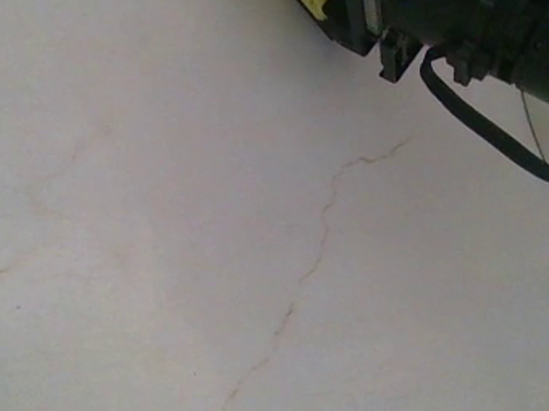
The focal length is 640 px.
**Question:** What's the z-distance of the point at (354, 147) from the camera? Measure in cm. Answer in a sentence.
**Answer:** The estimated depth of the point at (354, 147) from the camera is 33.5 centimeters.

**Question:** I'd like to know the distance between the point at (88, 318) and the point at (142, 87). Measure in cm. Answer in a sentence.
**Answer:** The actual distance between the point at (88, 318) and the point at (142, 87) is close to 9.7 centimeters.

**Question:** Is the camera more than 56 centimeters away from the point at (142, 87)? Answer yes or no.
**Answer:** no

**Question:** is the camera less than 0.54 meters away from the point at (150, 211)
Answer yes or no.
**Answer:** yes

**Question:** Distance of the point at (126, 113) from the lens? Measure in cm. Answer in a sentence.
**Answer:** Measured from the camera, the point at (126, 113) is 25.9 centimeters away.

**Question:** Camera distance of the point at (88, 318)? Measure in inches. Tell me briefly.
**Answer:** The depth of the point at (88, 318) is 9.2 inches.

